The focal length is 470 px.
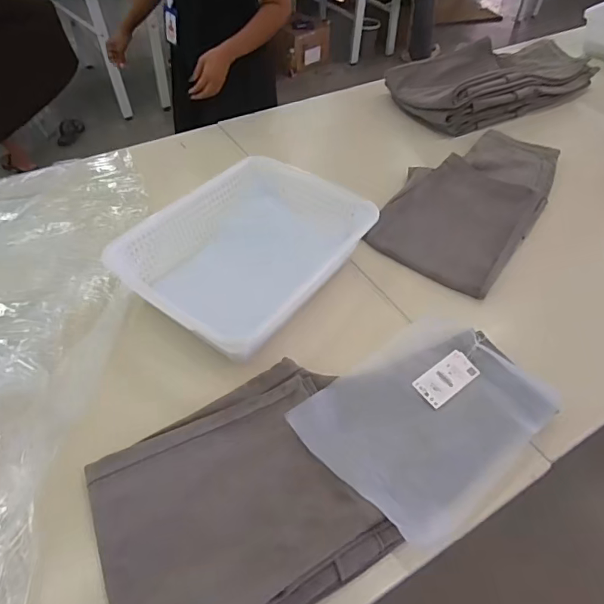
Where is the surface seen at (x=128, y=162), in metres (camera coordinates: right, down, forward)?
(-0.429, -0.345, 1.152)

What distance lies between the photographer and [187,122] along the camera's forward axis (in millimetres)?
1470

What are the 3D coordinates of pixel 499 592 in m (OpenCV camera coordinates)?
(0.710, 1.045, 1.723)

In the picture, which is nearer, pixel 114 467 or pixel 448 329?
pixel 114 467

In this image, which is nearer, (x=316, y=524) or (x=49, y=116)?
(x=316, y=524)

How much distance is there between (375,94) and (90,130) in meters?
1.472

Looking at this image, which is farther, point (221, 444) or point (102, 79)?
point (102, 79)

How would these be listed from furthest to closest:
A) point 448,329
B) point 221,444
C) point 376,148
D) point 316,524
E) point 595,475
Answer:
point 376,148, point 595,475, point 448,329, point 221,444, point 316,524

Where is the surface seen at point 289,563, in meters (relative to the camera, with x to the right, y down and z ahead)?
(-0.016, 0.316, 0.575)

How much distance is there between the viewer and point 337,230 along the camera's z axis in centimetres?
92.2

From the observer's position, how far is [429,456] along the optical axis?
689 millimetres

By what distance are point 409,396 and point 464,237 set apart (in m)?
0.402

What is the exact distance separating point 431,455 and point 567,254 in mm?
1378

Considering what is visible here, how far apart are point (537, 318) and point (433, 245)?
1.211 m

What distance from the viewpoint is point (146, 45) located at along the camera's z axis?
7.239 feet

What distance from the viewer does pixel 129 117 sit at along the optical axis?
2421mm

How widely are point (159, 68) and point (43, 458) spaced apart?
85.12 inches

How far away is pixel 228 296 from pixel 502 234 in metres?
0.583

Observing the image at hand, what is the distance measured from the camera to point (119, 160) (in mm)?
1145

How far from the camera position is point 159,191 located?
3.898 ft

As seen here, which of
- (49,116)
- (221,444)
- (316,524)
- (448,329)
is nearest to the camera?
(316,524)

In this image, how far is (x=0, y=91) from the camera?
6.060 feet

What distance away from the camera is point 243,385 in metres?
0.766
